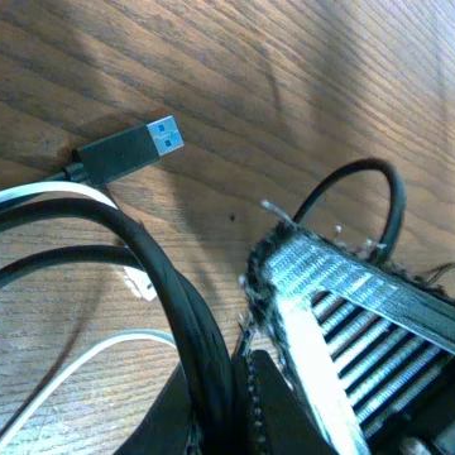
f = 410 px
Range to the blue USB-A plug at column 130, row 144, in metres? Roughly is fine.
The blue USB-A plug at column 130, row 144 sits about 0.15 meters away.
